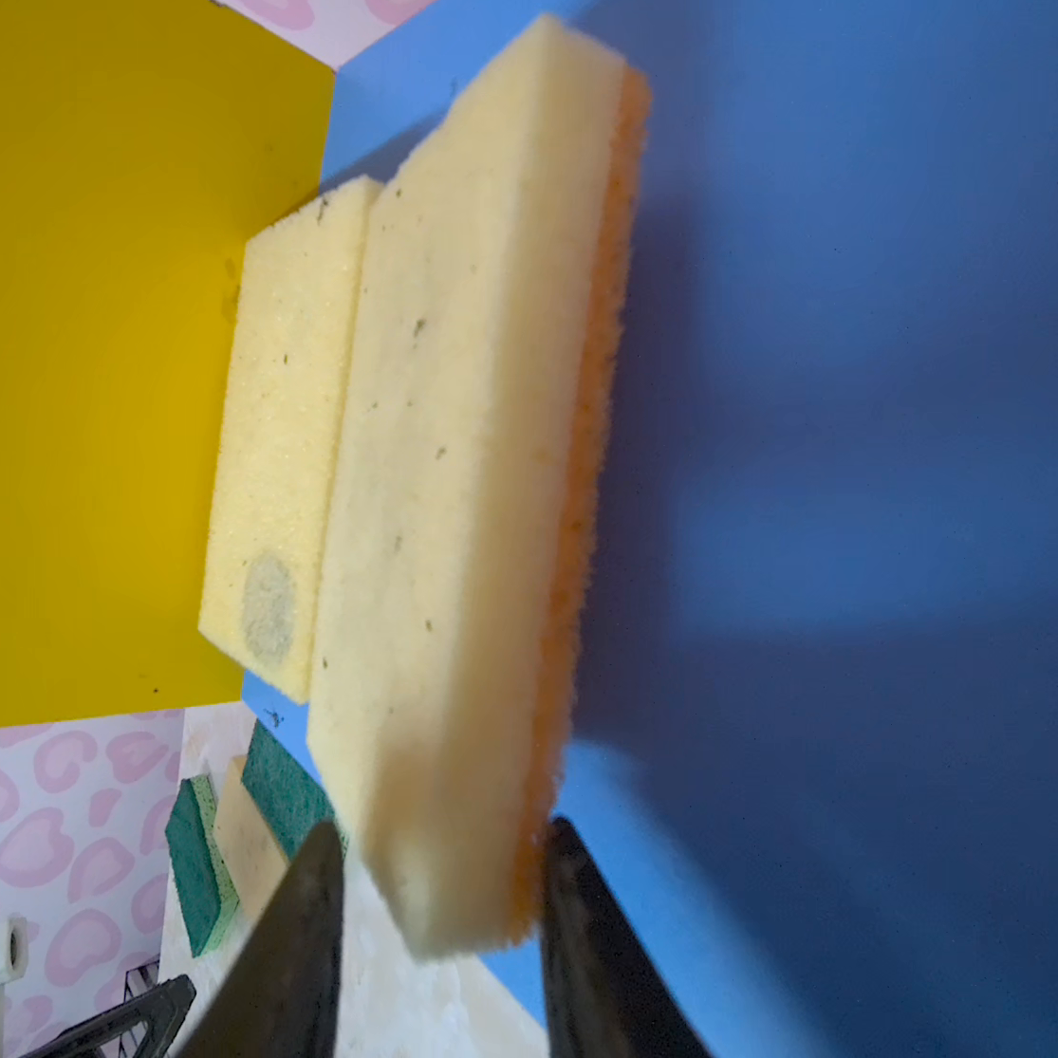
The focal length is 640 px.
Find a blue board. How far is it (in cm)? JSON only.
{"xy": [956, 799], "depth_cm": 7.2}
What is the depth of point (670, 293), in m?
0.106
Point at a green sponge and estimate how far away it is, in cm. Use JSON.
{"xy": [204, 881], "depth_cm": 53.0}
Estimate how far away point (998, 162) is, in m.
0.074
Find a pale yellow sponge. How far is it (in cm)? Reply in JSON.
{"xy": [299, 288], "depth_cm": 16.3}
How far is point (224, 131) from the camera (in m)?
0.190
